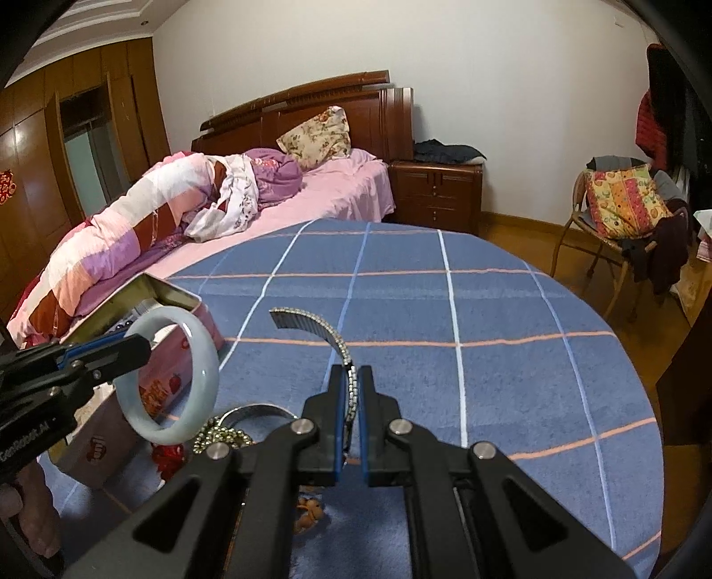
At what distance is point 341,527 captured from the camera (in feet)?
0.35

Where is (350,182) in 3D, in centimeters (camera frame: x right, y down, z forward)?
(1.9, -56.8, 118.6)

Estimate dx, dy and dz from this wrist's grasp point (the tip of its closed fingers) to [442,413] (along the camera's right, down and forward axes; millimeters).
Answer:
(58, 31, 22)

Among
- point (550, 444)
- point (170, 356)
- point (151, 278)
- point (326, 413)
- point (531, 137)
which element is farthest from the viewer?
point (531, 137)

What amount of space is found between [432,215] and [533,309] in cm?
141.2

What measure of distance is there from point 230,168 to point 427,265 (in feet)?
3.42

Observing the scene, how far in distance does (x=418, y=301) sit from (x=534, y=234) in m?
1.86

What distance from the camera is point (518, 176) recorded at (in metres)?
1.42

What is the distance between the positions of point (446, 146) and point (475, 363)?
1685mm

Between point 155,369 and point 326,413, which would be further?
point 155,369

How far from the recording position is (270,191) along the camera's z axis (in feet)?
3.36

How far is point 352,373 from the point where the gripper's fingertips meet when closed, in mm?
17

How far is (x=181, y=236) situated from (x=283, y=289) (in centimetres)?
85.6

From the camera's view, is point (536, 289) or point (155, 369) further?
point (536, 289)

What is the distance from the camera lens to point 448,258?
272 mm

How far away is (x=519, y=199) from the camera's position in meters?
1.51

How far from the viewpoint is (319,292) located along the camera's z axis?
0.858 feet

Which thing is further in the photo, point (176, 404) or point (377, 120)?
point (377, 120)

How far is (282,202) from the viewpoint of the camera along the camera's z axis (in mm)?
1051

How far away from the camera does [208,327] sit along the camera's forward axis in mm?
209

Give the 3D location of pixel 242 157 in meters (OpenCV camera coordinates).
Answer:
(-0.468, -0.661, 1.039)

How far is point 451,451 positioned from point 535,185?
200.5 cm

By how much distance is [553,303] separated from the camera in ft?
0.63

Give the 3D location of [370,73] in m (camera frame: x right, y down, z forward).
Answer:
(0.153, -1.464, 1.270)

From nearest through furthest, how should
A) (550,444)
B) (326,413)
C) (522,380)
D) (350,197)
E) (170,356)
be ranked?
(326,413)
(550,444)
(522,380)
(170,356)
(350,197)

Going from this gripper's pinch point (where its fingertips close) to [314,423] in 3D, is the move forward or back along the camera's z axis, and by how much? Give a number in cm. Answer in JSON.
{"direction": "back", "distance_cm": 5.0}

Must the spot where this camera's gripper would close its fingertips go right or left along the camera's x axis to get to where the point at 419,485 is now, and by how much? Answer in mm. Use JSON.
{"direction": "right", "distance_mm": 17}
